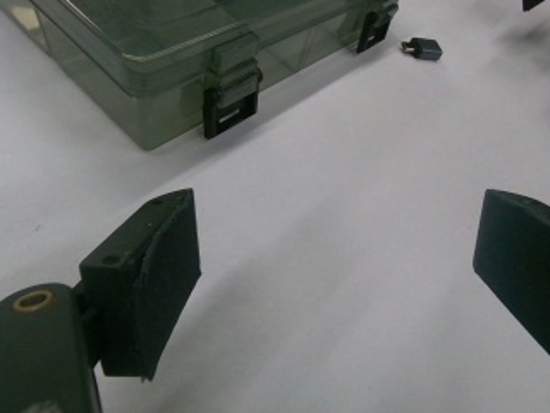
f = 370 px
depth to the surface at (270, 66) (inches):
6.8
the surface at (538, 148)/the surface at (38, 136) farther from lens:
surface at (538, 148)
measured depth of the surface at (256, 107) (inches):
6.7
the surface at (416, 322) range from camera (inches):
5.4
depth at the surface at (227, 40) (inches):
5.4
